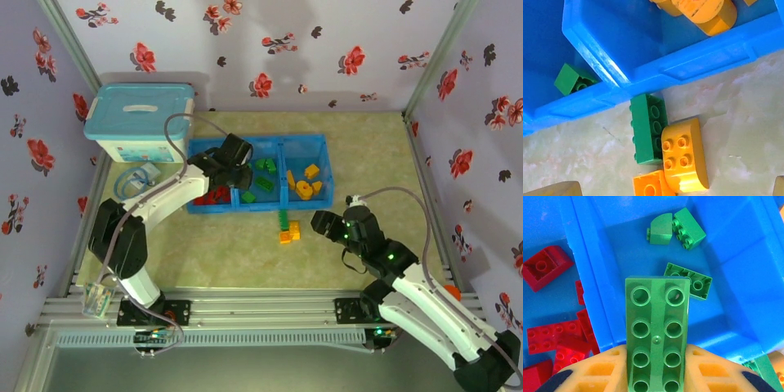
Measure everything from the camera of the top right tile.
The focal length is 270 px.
Measured at the fingertips, my distance to the green lego at [648, 127] is 15.2 cm.
